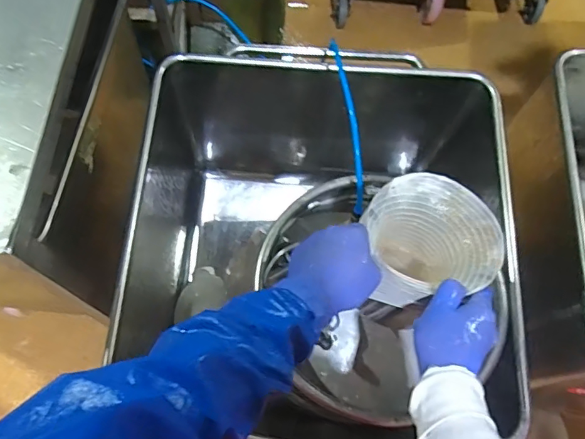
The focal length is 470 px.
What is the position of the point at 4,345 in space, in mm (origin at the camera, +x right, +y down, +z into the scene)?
(-833, 366, 1318)

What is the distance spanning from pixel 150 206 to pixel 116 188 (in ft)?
1.15

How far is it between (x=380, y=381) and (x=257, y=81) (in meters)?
0.70

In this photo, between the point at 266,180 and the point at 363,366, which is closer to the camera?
the point at 363,366

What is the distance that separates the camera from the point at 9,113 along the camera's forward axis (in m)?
0.62

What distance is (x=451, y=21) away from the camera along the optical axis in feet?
6.10

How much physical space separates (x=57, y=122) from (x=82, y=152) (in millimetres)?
278

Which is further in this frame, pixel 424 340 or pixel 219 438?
pixel 424 340

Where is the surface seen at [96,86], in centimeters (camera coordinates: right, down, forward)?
(-37.6, -25.5, 88.6)

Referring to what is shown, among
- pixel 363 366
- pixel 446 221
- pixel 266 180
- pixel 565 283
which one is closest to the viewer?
pixel 446 221

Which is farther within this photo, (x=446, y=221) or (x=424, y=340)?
(x=446, y=221)

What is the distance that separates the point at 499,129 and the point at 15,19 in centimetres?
82.1

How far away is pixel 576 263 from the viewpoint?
2.683ft

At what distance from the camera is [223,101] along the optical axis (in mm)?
1063

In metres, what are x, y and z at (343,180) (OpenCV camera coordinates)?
(0.085, -0.065, 0.802)

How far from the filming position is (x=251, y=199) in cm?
140.4

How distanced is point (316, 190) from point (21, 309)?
3.249 ft

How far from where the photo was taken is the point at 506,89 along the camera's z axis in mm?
1698

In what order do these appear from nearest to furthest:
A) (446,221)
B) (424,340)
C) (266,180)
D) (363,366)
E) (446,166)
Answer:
1. (424,340)
2. (446,221)
3. (363,366)
4. (446,166)
5. (266,180)

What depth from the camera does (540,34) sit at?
1874 millimetres

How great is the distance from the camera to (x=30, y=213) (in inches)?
22.89

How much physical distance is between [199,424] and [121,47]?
0.94 metres

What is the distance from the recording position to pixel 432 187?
1.982ft
